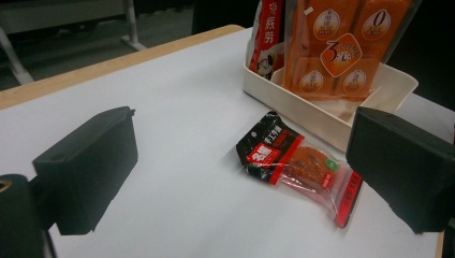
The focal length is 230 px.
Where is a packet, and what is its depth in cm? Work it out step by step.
Pixel: (280, 159)
Edges: (248, 133), (352, 206)
Size in pixels = √((352 - 248)² + (206 - 133)²) = 127 px
True size ≈ 15.1 cm
Distance = focal length × true size / size in pixels = 230 × 15.1 / 127 = 27.3 cm
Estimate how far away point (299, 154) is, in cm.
30.0
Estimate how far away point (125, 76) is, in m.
0.40
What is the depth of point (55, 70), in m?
1.50
